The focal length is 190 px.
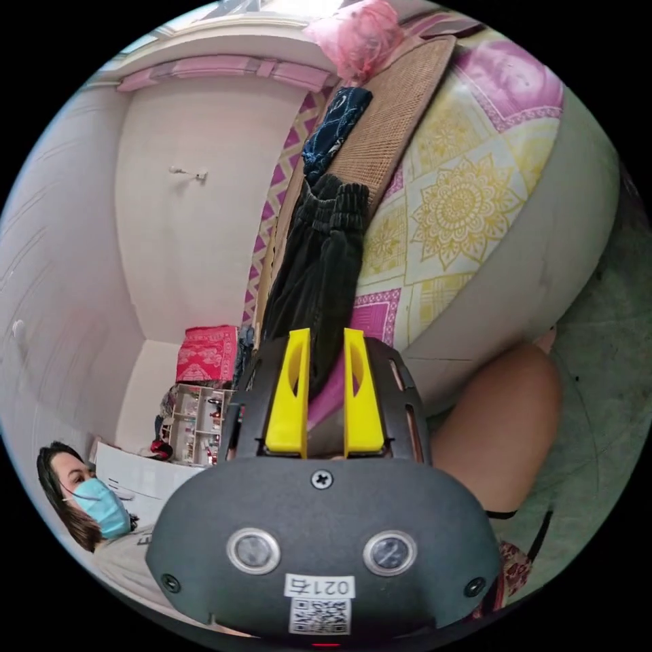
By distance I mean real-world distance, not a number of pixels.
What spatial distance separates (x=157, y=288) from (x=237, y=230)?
178.2 centimetres

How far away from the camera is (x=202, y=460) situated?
241.0cm

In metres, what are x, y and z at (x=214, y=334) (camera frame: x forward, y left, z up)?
(3.175, 2.076, 0.024)

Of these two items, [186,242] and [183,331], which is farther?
[183,331]

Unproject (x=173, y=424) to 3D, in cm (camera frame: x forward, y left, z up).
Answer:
(237.7, 255.7, -145.4)

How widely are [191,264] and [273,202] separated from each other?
1.483 metres

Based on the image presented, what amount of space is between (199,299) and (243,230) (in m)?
1.414

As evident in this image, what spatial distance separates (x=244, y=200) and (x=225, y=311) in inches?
72.30

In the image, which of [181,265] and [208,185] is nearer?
[208,185]

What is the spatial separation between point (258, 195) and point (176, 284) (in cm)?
189.6

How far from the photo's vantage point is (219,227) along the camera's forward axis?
201.2cm

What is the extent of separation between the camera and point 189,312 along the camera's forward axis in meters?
2.902

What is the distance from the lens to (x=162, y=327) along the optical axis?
9.811ft

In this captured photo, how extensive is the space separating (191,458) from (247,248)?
3.287m

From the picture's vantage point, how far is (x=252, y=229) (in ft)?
7.032

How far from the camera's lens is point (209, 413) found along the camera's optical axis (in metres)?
2.831

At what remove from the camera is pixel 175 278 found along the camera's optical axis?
2.373 m

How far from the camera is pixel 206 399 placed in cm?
292.4

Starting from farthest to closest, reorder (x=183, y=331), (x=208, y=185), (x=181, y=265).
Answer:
(x=183, y=331) → (x=181, y=265) → (x=208, y=185)

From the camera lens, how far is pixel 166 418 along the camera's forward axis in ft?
7.774

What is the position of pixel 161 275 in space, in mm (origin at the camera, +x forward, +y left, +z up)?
(2259, 2603, 930)

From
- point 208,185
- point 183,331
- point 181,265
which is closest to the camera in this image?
point 208,185
